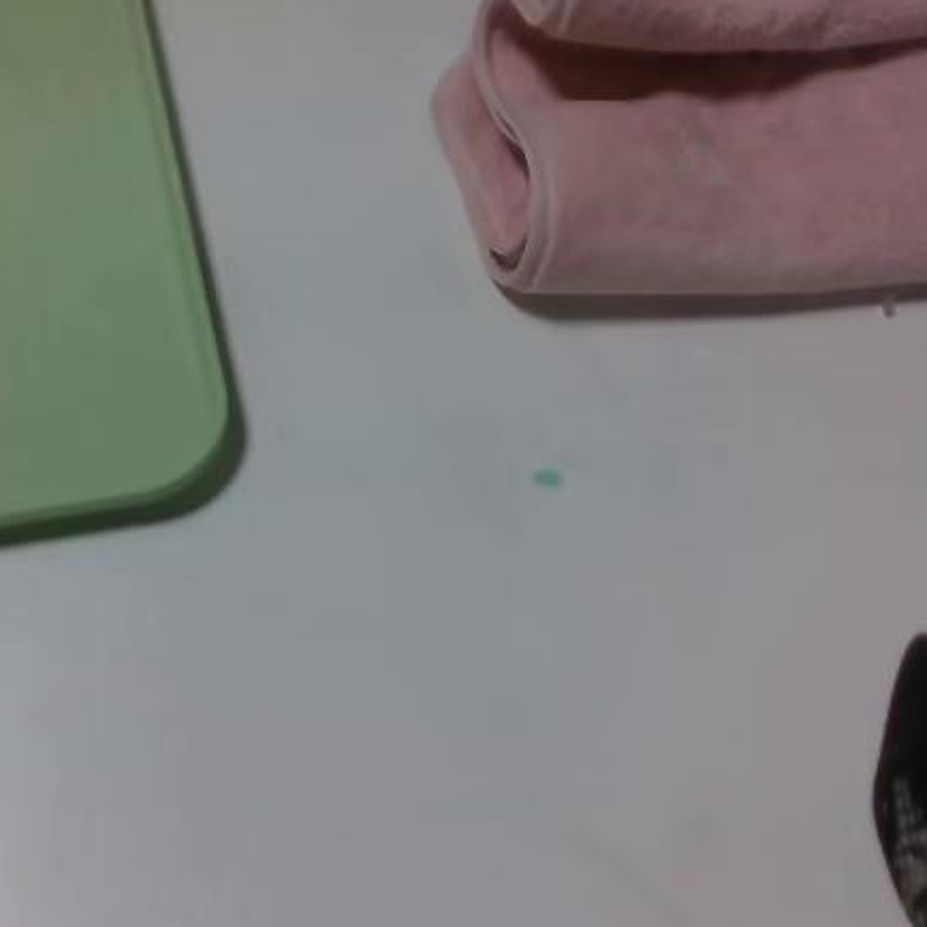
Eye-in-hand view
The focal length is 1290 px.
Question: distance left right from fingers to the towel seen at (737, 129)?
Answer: Right by 5.2 in

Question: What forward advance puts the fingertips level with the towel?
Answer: 11.6 in

